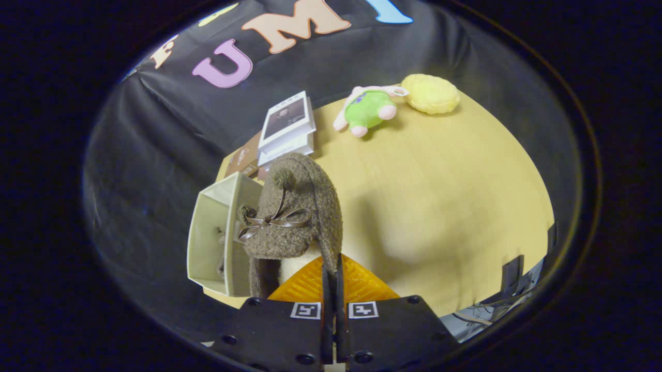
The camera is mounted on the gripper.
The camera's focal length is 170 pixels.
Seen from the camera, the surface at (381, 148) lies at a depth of 40.3 cm.
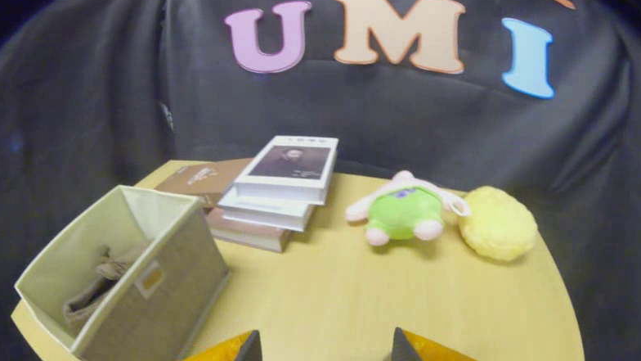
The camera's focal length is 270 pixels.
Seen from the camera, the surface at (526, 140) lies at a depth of 62.7 cm.
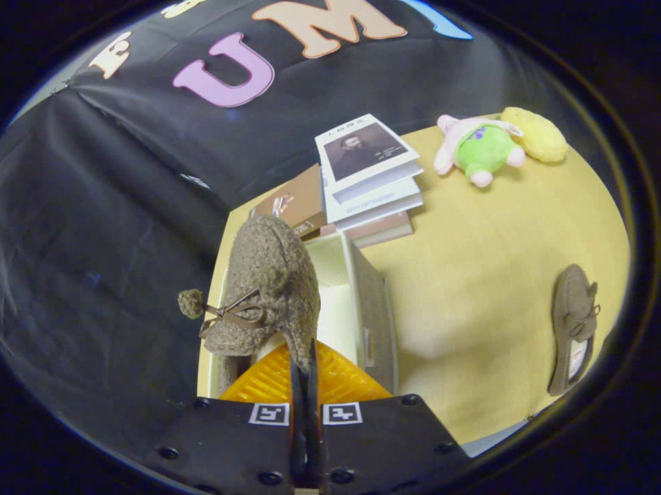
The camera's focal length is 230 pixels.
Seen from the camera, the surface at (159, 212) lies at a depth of 63.2 cm.
